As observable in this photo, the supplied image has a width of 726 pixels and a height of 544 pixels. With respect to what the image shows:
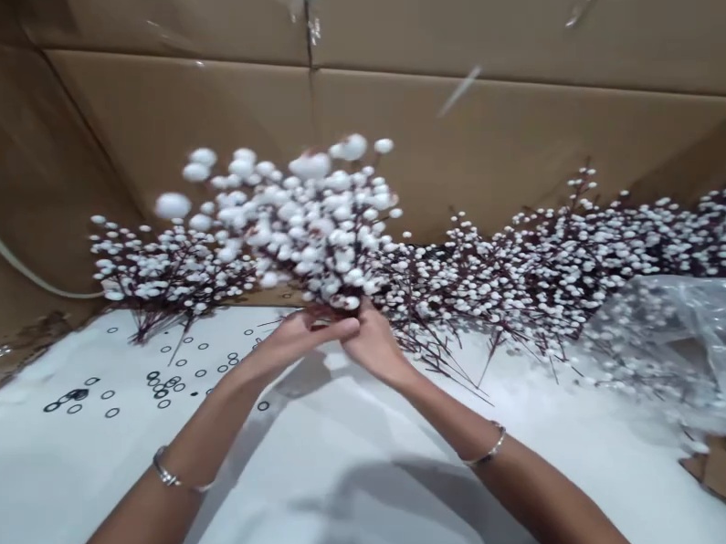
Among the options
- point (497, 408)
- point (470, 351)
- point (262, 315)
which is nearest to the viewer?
point (497, 408)

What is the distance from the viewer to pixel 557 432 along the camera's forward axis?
0.342 meters

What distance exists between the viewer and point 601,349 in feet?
1.416

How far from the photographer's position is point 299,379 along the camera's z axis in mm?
409

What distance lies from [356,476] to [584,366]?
390 millimetres

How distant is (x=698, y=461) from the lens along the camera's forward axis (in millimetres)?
311

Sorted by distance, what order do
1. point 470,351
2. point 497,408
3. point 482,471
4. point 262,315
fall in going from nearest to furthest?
point 482,471
point 497,408
point 470,351
point 262,315

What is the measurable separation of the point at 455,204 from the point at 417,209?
81 millimetres

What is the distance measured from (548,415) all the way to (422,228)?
1.541ft

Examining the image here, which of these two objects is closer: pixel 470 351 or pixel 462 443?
pixel 462 443

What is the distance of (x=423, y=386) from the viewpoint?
0.272 meters

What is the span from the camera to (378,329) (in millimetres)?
300

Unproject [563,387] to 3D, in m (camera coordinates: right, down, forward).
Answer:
(0.295, 0.225, 0.403)

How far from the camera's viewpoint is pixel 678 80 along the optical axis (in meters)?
0.408

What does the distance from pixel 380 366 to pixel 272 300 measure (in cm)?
34.1

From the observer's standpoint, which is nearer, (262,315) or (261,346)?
(261,346)

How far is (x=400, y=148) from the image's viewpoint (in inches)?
22.64

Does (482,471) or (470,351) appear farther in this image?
(470,351)

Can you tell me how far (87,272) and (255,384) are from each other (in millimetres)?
427

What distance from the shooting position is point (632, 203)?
0.539m

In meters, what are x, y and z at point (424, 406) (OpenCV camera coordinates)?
(0.060, 0.171, 0.269)

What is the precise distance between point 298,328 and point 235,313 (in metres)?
0.286

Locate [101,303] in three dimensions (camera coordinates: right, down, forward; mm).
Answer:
(-458, 73, 532)
